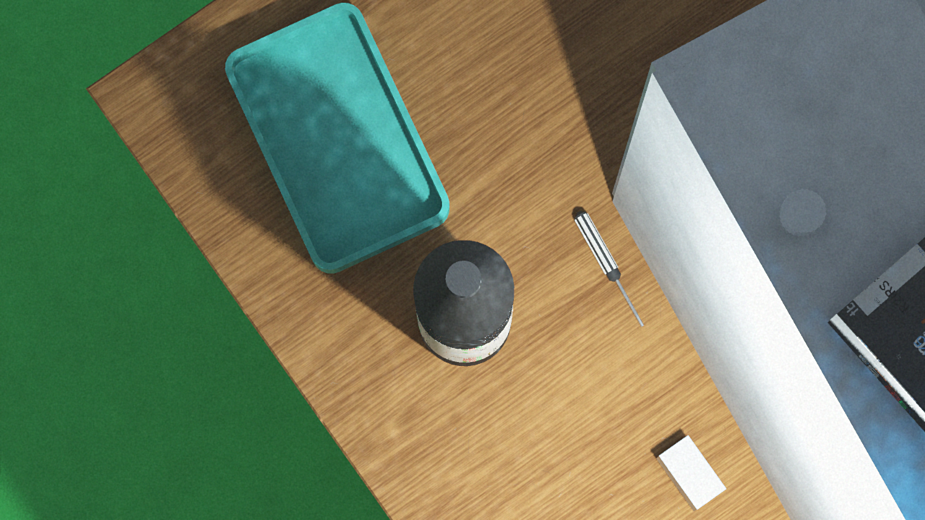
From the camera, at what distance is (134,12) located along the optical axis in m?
3.629

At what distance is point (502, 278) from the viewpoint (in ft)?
8.071

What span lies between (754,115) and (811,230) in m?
0.099

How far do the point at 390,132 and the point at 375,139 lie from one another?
1.6cm

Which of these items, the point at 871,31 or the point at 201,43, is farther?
the point at 201,43

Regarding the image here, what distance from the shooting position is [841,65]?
6.928 feet

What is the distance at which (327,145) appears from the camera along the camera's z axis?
8.948 feet

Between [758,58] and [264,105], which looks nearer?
[758,58]

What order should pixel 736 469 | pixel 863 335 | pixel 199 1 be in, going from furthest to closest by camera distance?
pixel 199 1, pixel 736 469, pixel 863 335

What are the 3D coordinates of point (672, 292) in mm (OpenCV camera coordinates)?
(195, 31, 2648)

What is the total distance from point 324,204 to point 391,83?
0.132m

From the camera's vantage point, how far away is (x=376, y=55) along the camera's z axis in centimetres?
271.4

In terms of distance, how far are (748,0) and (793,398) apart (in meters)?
0.596

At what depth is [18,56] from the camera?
3.622 metres

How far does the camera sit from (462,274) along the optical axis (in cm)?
240.0

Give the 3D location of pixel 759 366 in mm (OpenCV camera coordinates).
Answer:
(246, 88, 2364)

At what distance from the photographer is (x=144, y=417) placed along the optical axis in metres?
3.560
